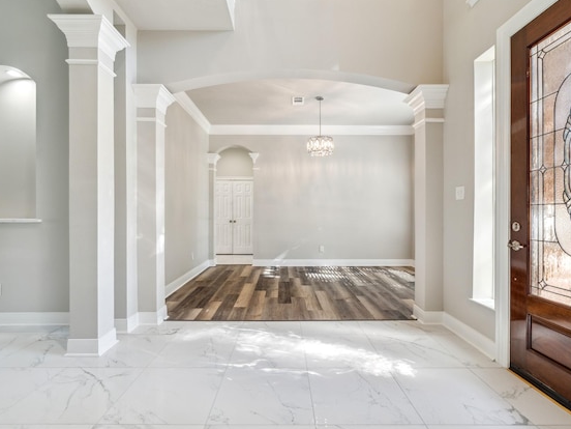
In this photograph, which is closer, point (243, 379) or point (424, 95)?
point (243, 379)

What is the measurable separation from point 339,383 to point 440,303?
176 centimetres

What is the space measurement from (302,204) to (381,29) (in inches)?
161

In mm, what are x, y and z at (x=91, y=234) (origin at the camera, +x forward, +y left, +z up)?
(2609, 1542, -161)

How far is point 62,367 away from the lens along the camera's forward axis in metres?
2.42

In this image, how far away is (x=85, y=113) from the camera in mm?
2596

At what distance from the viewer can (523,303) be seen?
2285 mm

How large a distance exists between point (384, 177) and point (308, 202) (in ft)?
5.63

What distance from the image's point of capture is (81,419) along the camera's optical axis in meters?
1.82

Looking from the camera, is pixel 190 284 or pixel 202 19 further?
pixel 190 284

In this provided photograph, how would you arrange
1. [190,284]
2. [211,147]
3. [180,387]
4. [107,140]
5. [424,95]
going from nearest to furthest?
[180,387] < [107,140] < [424,95] < [190,284] < [211,147]

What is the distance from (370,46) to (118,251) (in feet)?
10.6

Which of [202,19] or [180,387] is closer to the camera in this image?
[180,387]

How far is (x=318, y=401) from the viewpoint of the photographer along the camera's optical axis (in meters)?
1.99

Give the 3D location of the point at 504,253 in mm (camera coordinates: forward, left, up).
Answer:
(2462, -1626, -289)

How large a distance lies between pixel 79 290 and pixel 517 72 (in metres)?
3.67

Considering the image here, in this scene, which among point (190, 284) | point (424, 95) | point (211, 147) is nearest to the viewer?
point (424, 95)

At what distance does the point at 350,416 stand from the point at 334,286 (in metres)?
3.35

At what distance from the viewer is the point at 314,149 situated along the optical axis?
228 inches

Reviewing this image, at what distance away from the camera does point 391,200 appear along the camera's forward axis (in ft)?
23.4

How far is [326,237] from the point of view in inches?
279

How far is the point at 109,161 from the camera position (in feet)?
9.12

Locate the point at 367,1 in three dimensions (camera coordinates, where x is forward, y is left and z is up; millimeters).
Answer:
(3366, -838, 2169)
